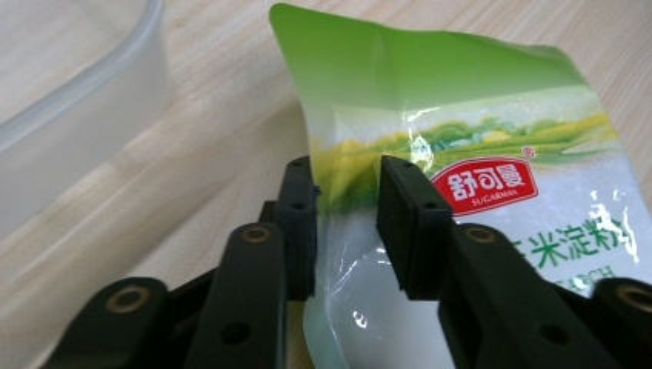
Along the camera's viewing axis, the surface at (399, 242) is 8.4 cm out.
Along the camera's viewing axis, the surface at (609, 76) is 16.9 cm out.
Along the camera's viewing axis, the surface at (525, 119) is 12.0 cm out.
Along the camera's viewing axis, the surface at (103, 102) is 7.0 cm out.
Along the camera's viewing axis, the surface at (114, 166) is 10.7 cm out.
